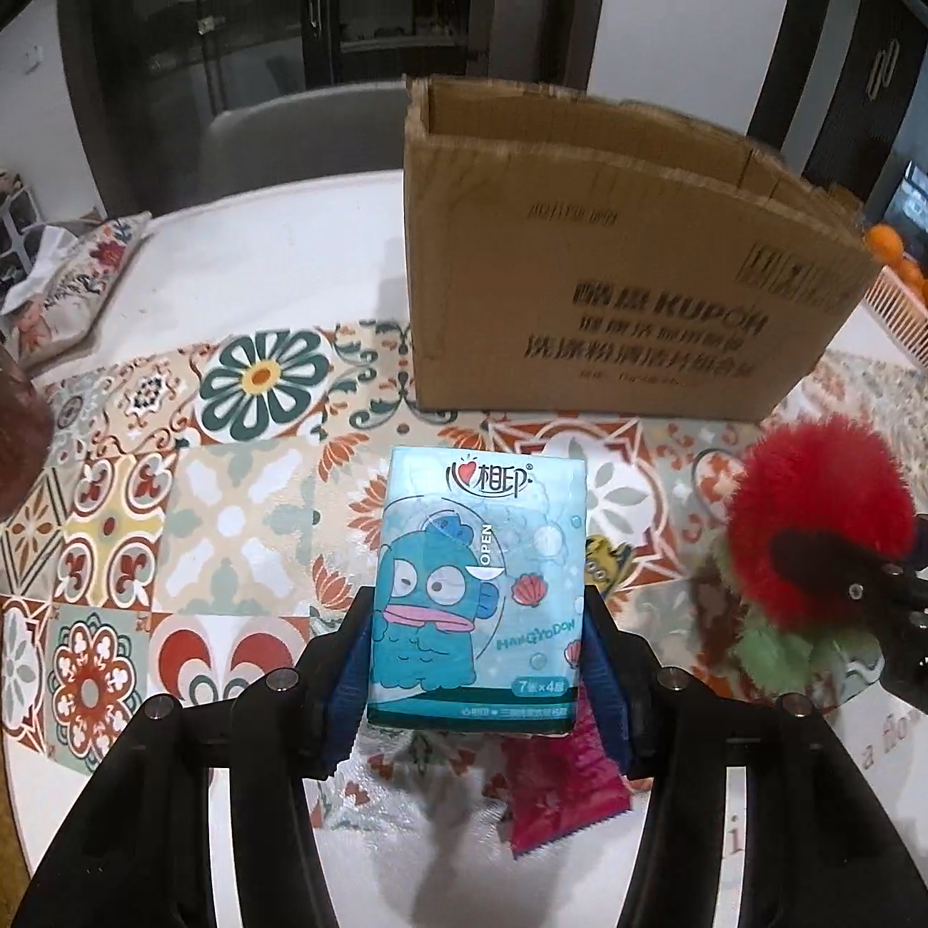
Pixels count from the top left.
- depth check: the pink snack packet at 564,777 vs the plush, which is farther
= pink snack packet
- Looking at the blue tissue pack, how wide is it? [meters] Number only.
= 0.050
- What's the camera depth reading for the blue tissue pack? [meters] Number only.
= 0.100
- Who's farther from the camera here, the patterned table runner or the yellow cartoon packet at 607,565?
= patterned table runner
